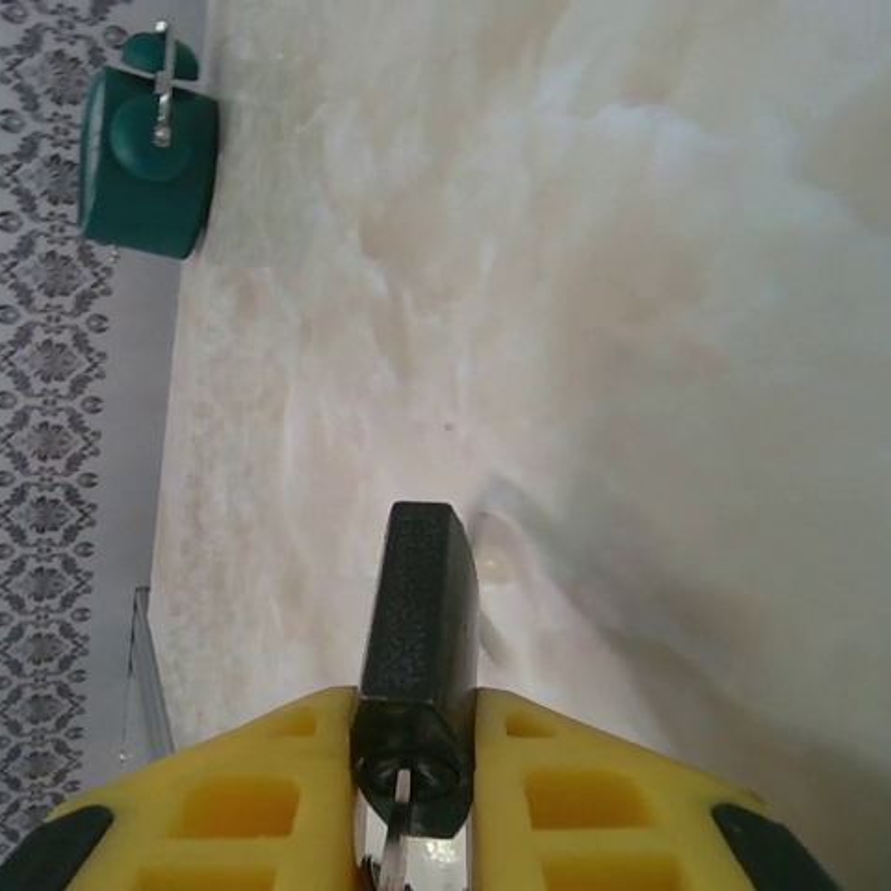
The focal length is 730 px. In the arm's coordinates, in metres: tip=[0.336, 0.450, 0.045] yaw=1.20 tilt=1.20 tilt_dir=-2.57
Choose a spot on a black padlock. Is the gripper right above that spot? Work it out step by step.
Black padlock: pixel (426, 615)
Spot straight below the gripper: (598, 705)
Error right in the image ≈ 0.014 m, after correcting for the viewing angle (in raw pixels, the point is left of the landing spot)
Error up in the image ≈ 0.016 m
Image right, in the arm's axes = (cos(yaw), sin(yaw)) = (cos(1.20), sin(1.20)) = (0.362, 0.932)
Image up, in the arm's axes = (-sin(yaw), cos(yaw)) = (-0.932, 0.362)
Move = error right × image right + error up × image up = 0.014 × (0.362, 0.932) + 0.016 × (-0.932, 0.362) = (-0.010, 0.019) m
New position = tip + move = (0.336, 0.450) + (-0.010, 0.019) = (0.326, 0.469) m
Distance to move = √((-0.010)² + 0.019²) = 0.021 m
Lined up (within 0.02 m)? 0.021 ≥ 0.02, so no
